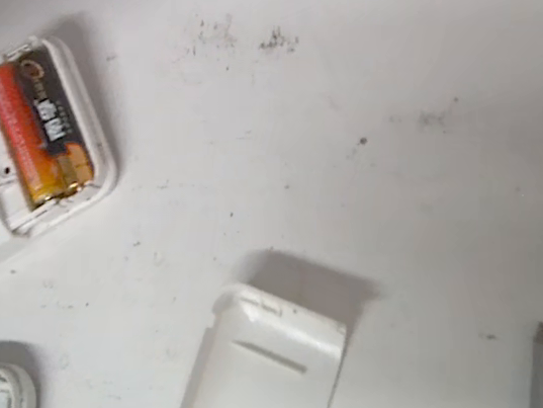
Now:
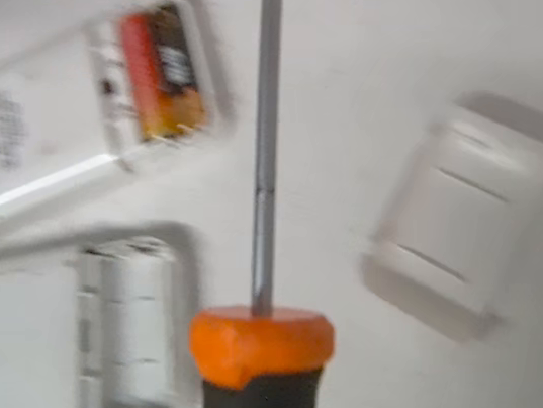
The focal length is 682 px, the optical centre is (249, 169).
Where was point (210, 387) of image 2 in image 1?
moved
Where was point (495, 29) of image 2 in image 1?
[279, 179]
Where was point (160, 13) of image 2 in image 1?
moved
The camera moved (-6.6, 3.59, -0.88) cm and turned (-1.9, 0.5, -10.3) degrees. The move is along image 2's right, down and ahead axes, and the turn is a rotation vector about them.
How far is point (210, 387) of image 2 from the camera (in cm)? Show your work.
Match in image 1: it moved, so can't triangulate
Depth by eye ≈ 8.9 cm
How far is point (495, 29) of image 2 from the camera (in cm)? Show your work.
Match in image 1: (279, 179)
Lens distortion: small, but non-square pixels can throw off triangulation
Depth by eye ≈ 20.1 cm
